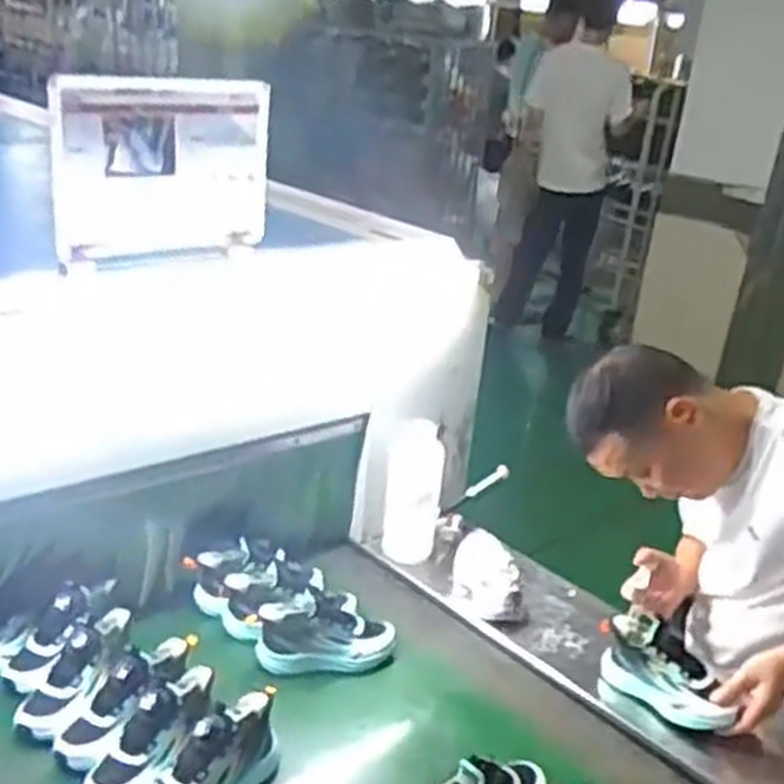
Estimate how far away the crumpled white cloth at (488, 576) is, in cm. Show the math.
Endpoints: (489, 532), (489, 623)
True span ≈ 15.8 cm
Apparent span = 623 − 532 = 91 px
Focal length ≈ 960 px
Distance from the camera = focal length × true span ÷ apparent span = 960 × 15.8 ÷ 91 = 166.7 cm
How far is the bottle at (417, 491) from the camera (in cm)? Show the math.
Endpoints: (420, 418), (406, 565)
True span ≈ 26.1 cm
Apparent span = √((420 − 406)² + (565 − 418)²) = 148 px
Distance from the camera = focal length × true span ÷ apparent span = 960 × 26.1 ÷ 148 = 169.3 cm
